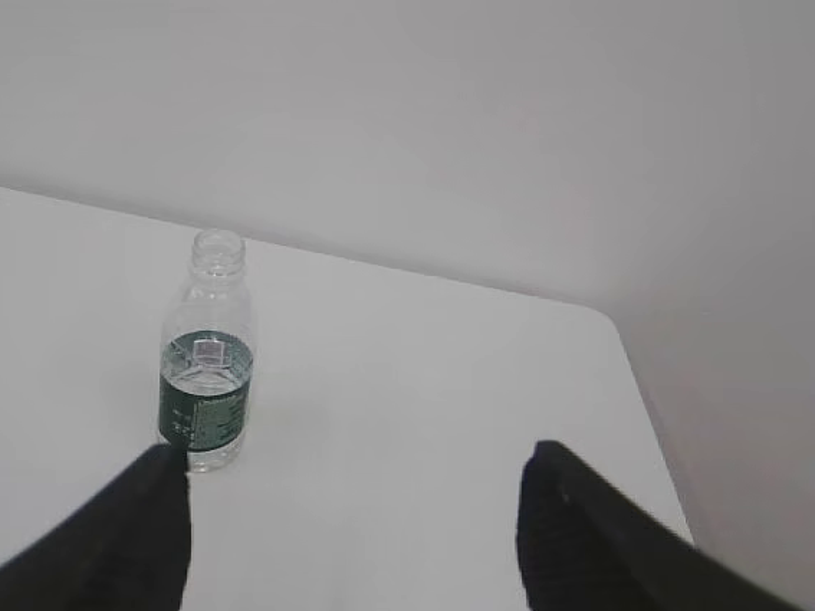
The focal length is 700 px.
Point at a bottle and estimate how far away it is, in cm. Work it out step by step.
Pixel: (206, 344)
Endpoints: (161, 348), (253, 352)
Apparent size = √((253 − 161)² + (352 − 348)²) = 92 px
Real size ≈ 5.5 cm
Distance from the camera = focal length × real size ÷ apparent size = 700 × 5.5 ÷ 92 = 41.8 cm
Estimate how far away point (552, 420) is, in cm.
58.7
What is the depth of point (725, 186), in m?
0.643
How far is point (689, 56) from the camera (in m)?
0.574
